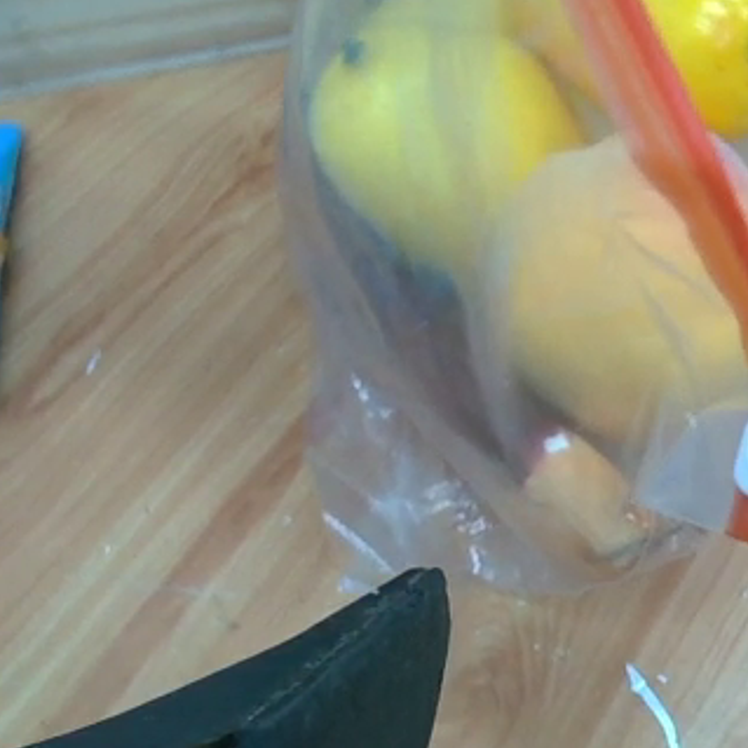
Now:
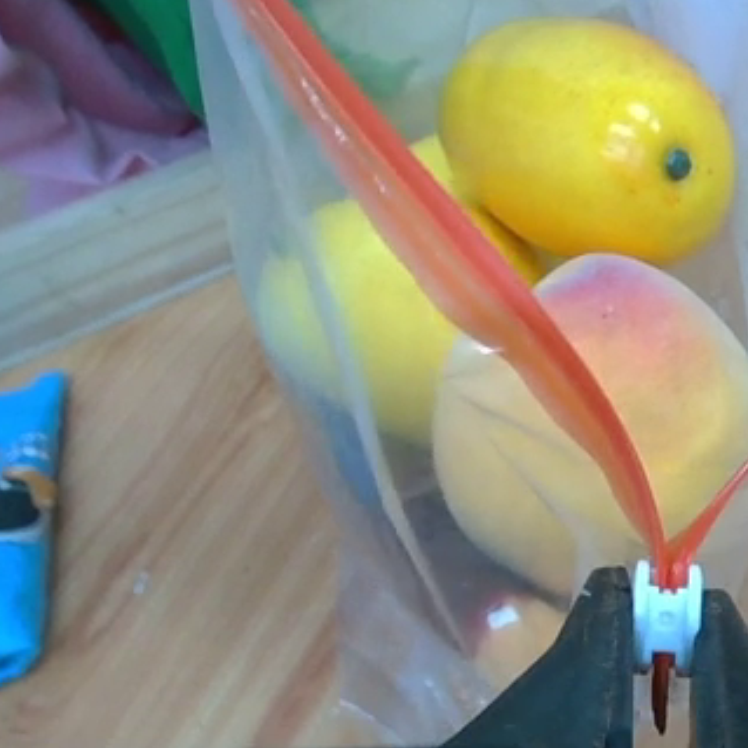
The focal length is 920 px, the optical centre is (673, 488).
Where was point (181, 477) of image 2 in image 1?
[145, 262]
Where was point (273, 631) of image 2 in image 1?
[230, 433]
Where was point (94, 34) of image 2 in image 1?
out of view
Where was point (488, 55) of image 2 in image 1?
out of view
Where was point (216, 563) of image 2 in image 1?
[176, 356]
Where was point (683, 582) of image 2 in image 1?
moved
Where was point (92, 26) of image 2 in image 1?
out of view
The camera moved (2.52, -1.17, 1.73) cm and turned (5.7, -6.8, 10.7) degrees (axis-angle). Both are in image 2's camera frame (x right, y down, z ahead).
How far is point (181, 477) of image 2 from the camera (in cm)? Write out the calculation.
In image 1: (145, 262)
Lens distortion: too large to triangulate
Depth by eye ≈ 37.1 cm
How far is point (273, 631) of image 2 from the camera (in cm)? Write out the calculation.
In image 1: (230, 433)
Lens distortion: small
With the camera's turn undone = (230, 433) rotated by (-5.7, 6.8, -10.7) degrees = (362, 594)
Parallax in x = 362 − 273 = 89 px
Pixels from centre = 362 − 673 = -311 px
Depth = (focal length × move right − pixels from centre × move ahead) / parallax = (920 × 2.52 − (-311) × 1.73) / 89 = (2318.4 − (-538.03)) / 89 = 2856.43 / 89 = 32.1 cm
